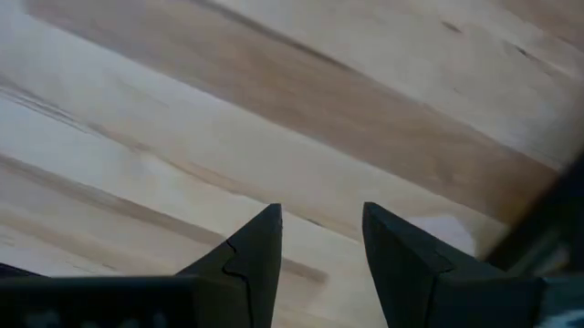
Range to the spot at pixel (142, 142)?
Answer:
17.8cm
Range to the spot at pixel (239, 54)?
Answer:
15.7cm
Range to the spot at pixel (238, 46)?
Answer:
15.5cm
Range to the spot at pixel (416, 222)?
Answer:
20.1cm
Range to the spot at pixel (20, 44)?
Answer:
15.5cm
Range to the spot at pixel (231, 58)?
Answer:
15.8cm
